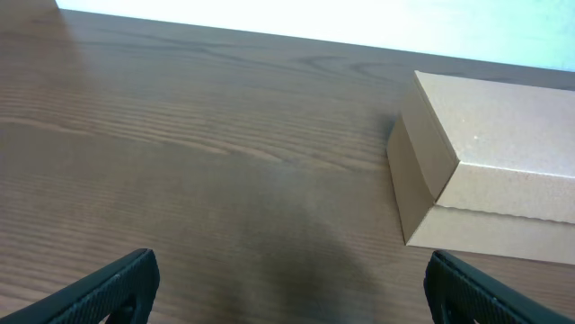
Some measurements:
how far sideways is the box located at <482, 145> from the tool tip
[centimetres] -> 13.3 cm right
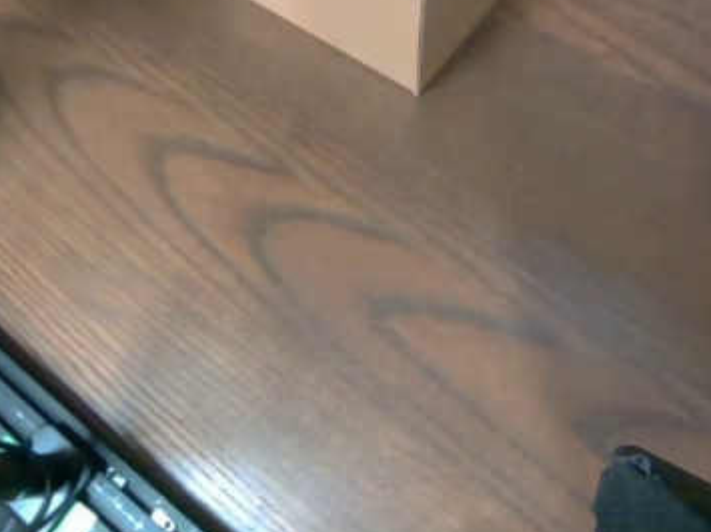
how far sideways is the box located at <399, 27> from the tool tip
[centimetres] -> 7.1 cm right
